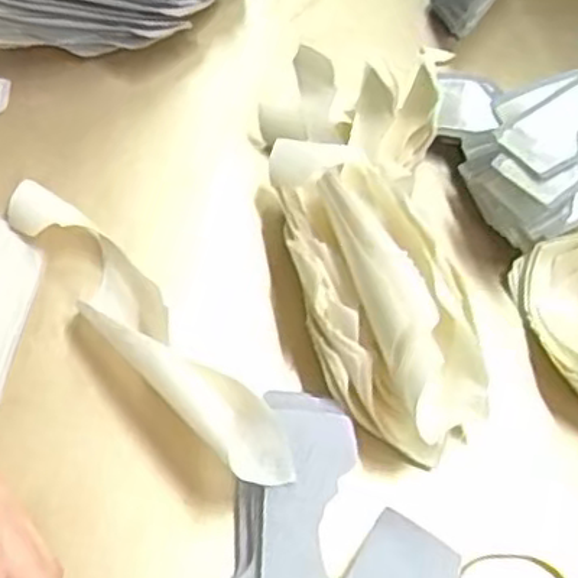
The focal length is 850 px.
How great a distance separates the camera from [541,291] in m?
0.41

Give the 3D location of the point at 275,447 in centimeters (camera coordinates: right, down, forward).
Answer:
(-0.6, 6.2, 34.1)

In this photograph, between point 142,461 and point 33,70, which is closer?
point 142,461

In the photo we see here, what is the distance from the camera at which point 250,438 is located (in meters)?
0.34

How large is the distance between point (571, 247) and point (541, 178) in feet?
0.12

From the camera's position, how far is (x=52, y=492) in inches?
13.33

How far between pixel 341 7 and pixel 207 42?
8.9 centimetres

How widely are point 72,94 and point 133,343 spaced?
0.565 feet

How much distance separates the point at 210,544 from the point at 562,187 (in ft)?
0.71

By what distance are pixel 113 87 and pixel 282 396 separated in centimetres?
20.0

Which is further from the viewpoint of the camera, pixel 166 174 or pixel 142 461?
pixel 166 174

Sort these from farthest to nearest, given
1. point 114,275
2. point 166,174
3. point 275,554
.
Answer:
point 166,174, point 114,275, point 275,554

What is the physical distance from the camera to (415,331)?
340mm

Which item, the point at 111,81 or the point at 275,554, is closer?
the point at 275,554

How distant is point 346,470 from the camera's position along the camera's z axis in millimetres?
348

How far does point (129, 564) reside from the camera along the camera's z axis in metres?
0.33

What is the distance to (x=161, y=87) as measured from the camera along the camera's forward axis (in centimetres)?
45.7

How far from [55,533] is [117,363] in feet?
0.24

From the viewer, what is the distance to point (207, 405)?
0.33 m

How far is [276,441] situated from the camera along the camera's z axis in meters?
0.34

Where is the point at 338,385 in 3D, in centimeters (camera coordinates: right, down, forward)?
(2.0, 4.0, 36.4)

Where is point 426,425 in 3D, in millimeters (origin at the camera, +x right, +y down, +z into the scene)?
(52, 53, 343)

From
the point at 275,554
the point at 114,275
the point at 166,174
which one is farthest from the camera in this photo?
the point at 166,174
